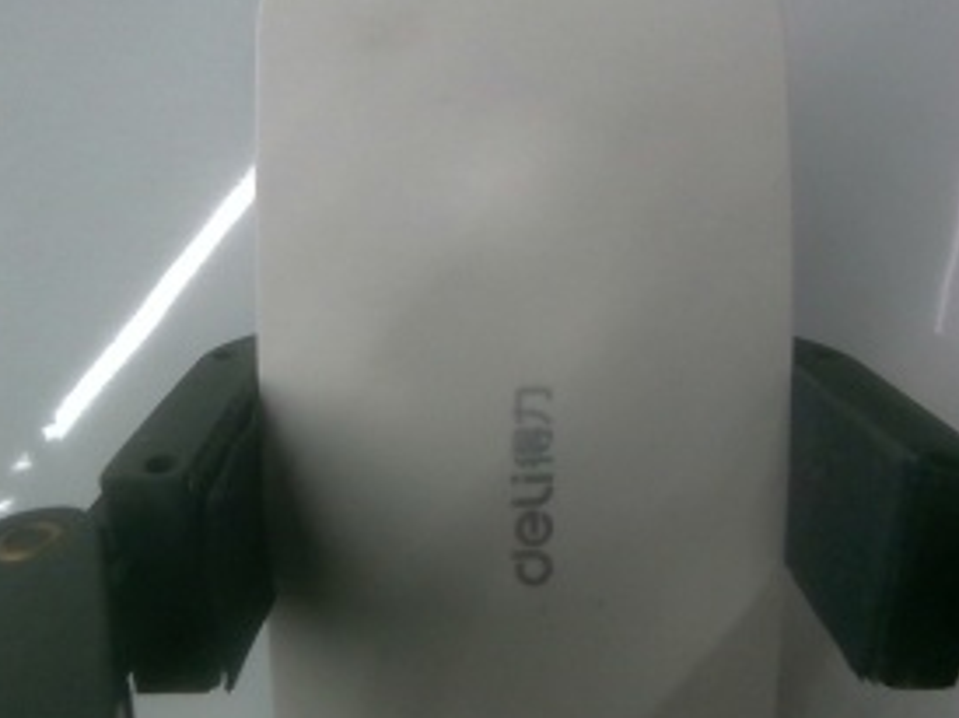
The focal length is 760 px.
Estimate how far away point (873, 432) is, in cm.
7.4
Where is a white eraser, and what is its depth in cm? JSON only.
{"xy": [519, 351], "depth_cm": 8.7}
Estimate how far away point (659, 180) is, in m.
0.088
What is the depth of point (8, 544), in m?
0.066
